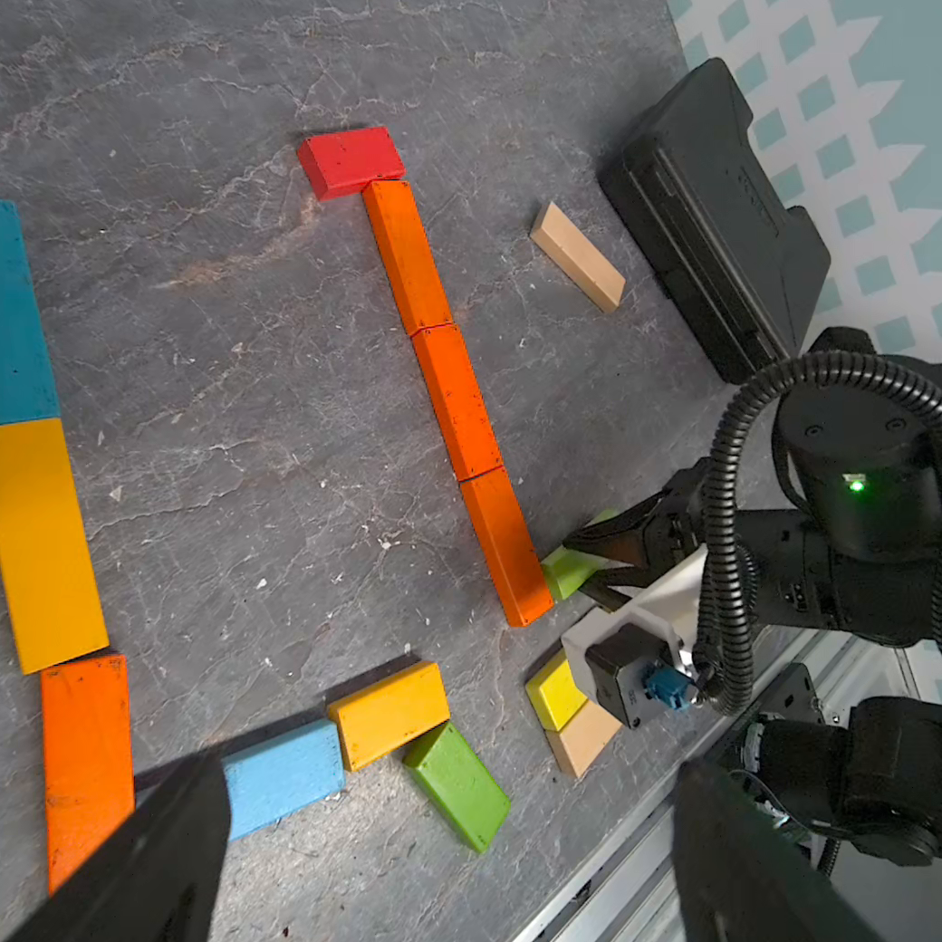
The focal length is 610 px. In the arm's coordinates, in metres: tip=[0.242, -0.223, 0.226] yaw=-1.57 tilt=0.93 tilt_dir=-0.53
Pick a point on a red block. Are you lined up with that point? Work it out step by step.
Red block: at (350, 158)
Spot straight below the gripper: (168, 700)
Error right in the picture ≈ 0.063 m
Error up in the picture ≈ 0.281 m
Picture right, in the arm's axes = (cos(yaw), sin(yaw)) = (cos(-1.57), sin(-1.57)) = (0.001, -1.000)
Picture up, in the arm's axes = (-sin(yaw), cos(yaw)) = (1.000, 0.001)
Move = error right · picture right + error up · picture up = 0.063 · (0.001, -1.000) + 0.281 · (1.000, 0.001) = (0.281, -0.063) m
New position = tip + move = (0.242, -0.223) + (0.281, -0.063) = (0.523, -0.286) m
Distance to move = √(0.281² + (-0.063)²) = 0.288 m
Lined up (within 0.02 m)? 0.288 ≥ 0.02, so no
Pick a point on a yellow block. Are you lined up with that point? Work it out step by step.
Yellow block: at (24, 459)
Spot straight below the gripper: (168, 700)
Error right in the picture ≈ -0.067 m
Error up in the picture ≈ 0.087 m
Picture right, in the arm's axes = (cos(yaw), sin(yaw)) = (cos(-1.57), sin(-1.57)) = (0.001, -1.000)
Picture up, in the arm's axes = (-sin(yaw), cos(yaw)) = (1.000, 0.001)
Move = error right · picture right + error up · picture up = -0.067 · (0.001, -1.000) + 0.087 · (1.000, 0.001) = (0.087, 0.067) m
New position = tip + move = (0.242, -0.223) + (0.087, 0.067) = (0.329, -0.156) m
Distance to move = √(0.087² + 0.067²) = 0.110 m
Lined up (within 0.02 m)? 0.110 ≥ 0.02, so no
